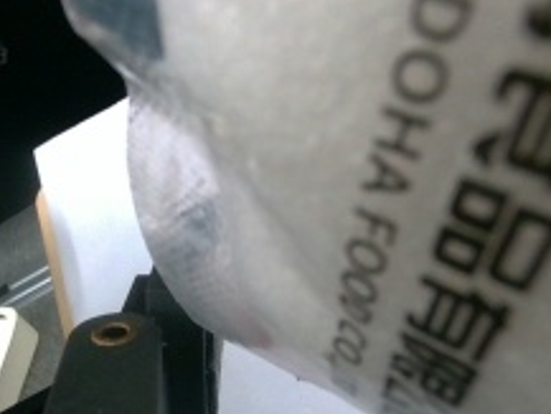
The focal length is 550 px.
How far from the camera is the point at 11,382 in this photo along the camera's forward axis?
3.564ft

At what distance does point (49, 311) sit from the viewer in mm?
1205

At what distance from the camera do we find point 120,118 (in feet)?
1.26

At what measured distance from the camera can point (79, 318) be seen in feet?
0.93

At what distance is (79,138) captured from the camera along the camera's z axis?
0.38 m

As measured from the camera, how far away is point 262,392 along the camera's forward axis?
22.5cm

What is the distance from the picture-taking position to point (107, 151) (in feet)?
1.20

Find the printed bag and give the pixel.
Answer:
(478, 168)
